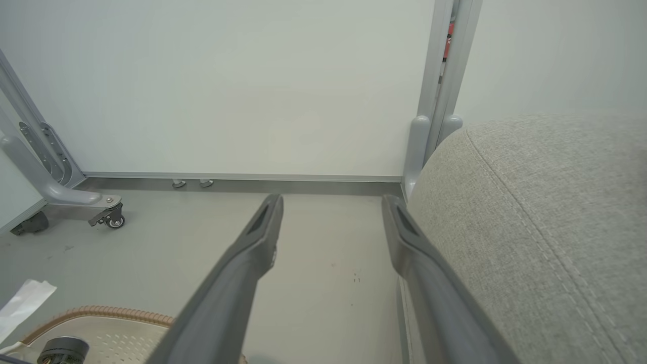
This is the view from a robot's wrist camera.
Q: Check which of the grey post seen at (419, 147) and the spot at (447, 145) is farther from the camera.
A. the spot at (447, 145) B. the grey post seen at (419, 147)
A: B
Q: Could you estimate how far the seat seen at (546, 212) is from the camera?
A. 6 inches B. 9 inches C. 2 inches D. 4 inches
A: A
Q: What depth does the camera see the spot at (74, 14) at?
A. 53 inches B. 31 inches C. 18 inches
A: C
